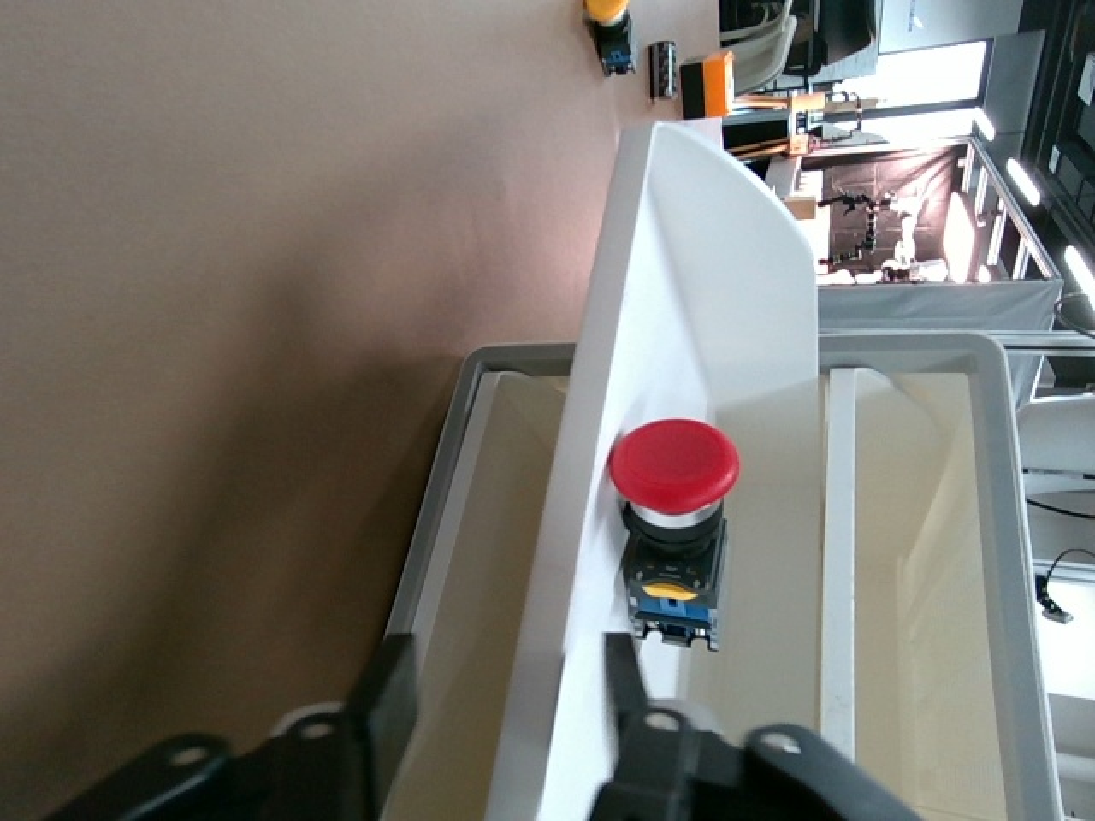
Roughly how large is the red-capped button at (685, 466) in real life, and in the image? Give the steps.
True size ≈ 3.9 cm
Edges: (609, 466), (738, 466)
Size in the image = 738 - 609 = 129 px
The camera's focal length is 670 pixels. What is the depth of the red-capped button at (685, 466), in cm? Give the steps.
Depth = focal length × true size / size in the image = 670 × 3.9 / 129 = 20.3 cm
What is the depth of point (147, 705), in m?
0.225
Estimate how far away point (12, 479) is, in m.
0.185
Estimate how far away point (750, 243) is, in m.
0.280
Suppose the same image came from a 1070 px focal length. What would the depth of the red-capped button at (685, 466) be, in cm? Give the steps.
Depth = focal length × true size / size in the image = 1070 × 3.9 / 129 = 32.3 cm
